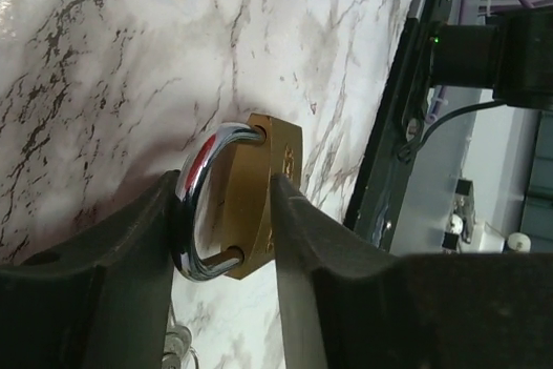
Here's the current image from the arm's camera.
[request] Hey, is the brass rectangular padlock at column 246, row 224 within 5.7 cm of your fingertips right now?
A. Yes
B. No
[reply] A.
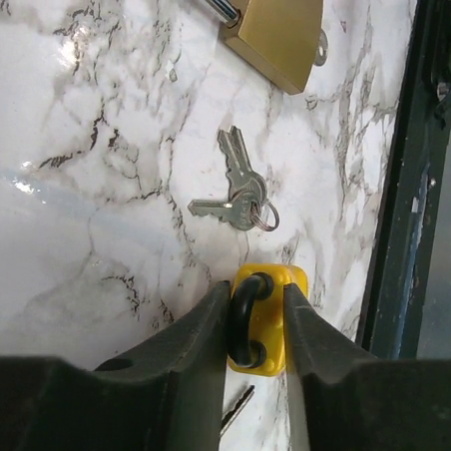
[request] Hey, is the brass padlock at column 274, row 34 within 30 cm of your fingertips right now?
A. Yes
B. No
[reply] A.
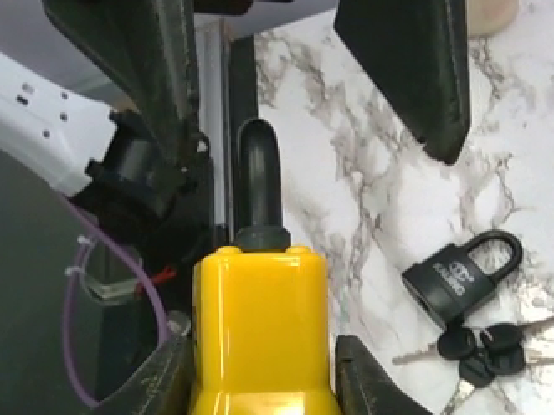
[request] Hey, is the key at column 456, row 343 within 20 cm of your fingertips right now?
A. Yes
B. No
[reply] B.
